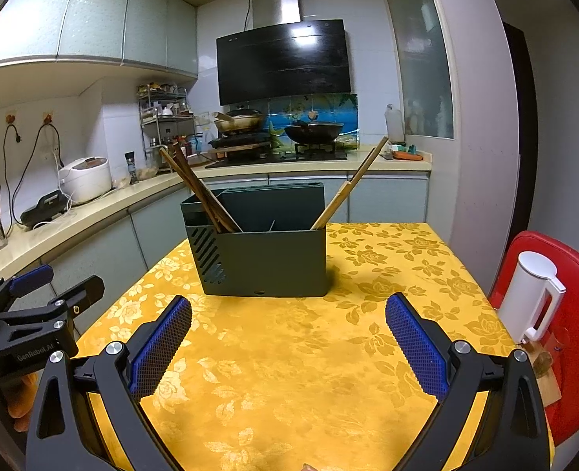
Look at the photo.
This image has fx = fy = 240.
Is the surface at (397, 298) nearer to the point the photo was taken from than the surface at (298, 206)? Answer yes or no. Yes.
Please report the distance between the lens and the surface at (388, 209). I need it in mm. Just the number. 1048
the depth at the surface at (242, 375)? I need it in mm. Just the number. 244
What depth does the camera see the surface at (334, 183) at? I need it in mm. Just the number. 1052
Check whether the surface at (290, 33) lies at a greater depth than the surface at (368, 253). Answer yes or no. Yes.
